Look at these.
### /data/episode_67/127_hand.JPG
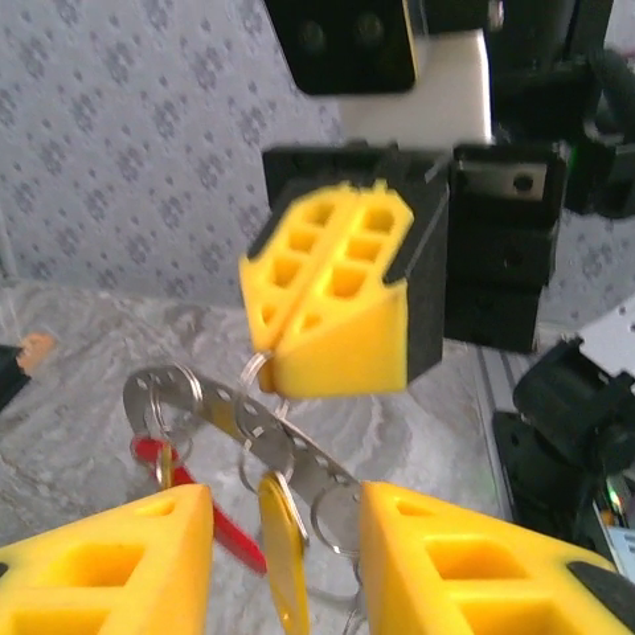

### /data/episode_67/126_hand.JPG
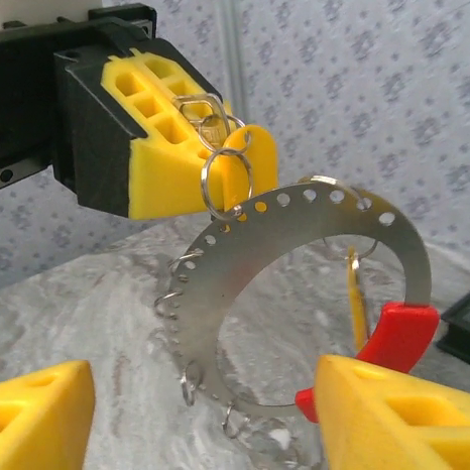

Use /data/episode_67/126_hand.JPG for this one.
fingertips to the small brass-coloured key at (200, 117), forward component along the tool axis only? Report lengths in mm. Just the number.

79

